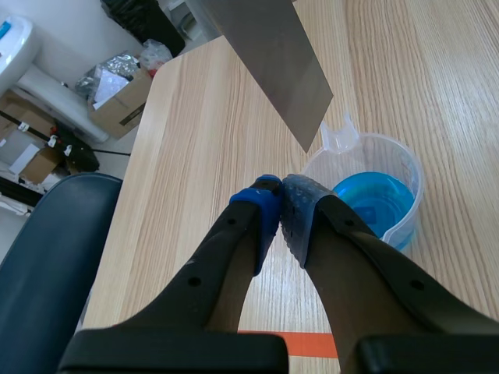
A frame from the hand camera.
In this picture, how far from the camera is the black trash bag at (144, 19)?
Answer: Estimated at 78.4 inches.
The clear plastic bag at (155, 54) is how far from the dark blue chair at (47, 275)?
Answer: Estimated: 72.5 inches.
